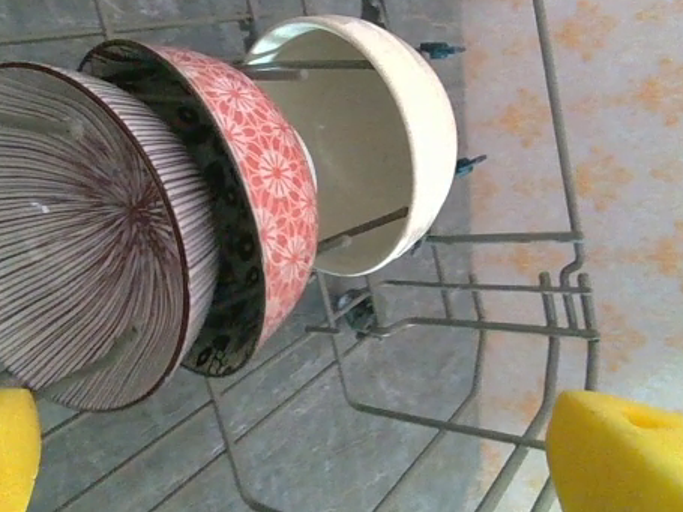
Query: To centre the pinkish floral bowl at pixel (233, 131), which direction would be productive to pan, right or left?
(A) right
(B) left
Result: (B)
Query: If an object at the centre and the pinkish floral bowl at pixel (233, 131) were listed from right to left, would the pinkish floral bowl at pixel (233, 131) be listed before or after the centre object?
(A) before
(B) after
Result: (B)
